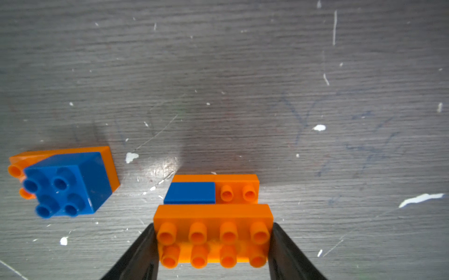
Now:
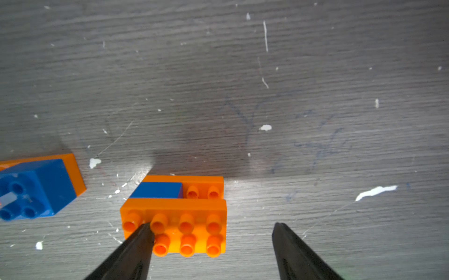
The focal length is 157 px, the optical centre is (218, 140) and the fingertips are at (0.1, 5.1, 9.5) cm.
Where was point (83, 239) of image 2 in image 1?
[111, 236]
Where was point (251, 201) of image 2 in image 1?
[292, 204]
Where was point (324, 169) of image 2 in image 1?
[373, 173]
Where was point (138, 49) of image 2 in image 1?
[193, 35]
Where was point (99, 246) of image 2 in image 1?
[128, 243]
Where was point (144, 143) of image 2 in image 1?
[187, 139]
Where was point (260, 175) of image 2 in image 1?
[305, 177]
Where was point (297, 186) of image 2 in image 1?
[342, 190]
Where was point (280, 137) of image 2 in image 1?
[332, 139]
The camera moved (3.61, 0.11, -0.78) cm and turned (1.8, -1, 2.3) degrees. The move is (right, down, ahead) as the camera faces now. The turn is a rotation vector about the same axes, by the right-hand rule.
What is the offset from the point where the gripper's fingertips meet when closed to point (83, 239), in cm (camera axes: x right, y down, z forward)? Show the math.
In image 1: (111, 236)
Lens distortion: small
Without the rotation = (111, 236) rotated by (-1.8, 1, -2.3) degrees = (117, 246)
Disparity in x = 117 - 83 = 34 px
Pixels from centre = 117 - 218 = -101 px
Depth = (focal length × move right - pixels from centre × move ahead) / disparity = (157 × 3.61 - (-101) × (-0.78)) / 34 = (566.77 - 78.78) / 34 = 487.99 / 34 = 14.4 cm
Right of the camera ≈ -12.4 cm
Down from the camera ≈ 8.5 cm
Offset = (right, down, depth) - fingertips = (-12.4, 8.5, 14.4) - (0.1, 5.1, 9.5) = (-12.5, 3.4, 4.9) cm
Is that point where the fingertips would close? no
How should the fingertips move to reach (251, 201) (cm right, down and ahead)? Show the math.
In image 1: (292, 204)
Lens distortion: small
Without the rotation = (292, 204) rotated by (-1.8, 1, -2.3) degrees = (299, 207)
Disparity in x = 299 - 251 = 48 px
Pixels from centre = 299 - 218 = 81 px
Depth = (focal length × move right - pixels from centre × move ahead) / disparity = (157 × 3.61 - 81 × (-0.78)) / 48 = (566.77 - (-63.18)) / 48 = 629.95 / 48 = 13.1 cm
Right of the camera ≈ 2.7 cm
Down from the camera ≈ 4.8 cm
Offset = (right, down, depth) - fingertips = (2.7, 4.8, 13.1) - (0.1, 5.1, 9.5) = (2.6, -0.3, 3.6) cm
Is that point where the fingertips would close? no
